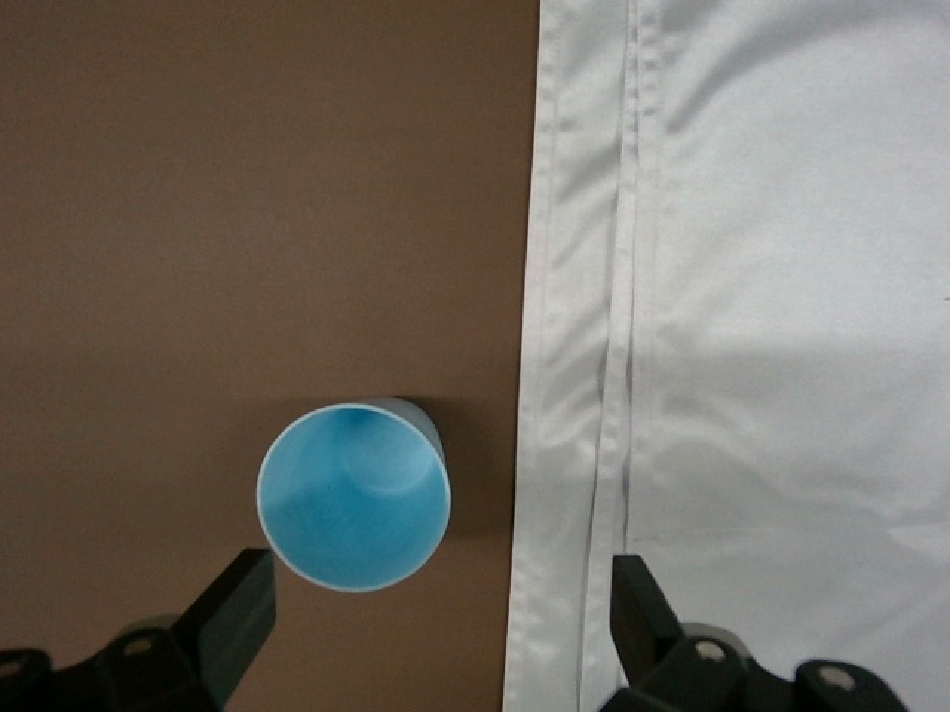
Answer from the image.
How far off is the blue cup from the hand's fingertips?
About 14.5 centimetres
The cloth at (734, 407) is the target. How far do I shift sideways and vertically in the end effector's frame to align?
Right: 14.4 centimetres, up: 2.7 centimetres
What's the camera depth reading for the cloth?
About 30.1 centimetres
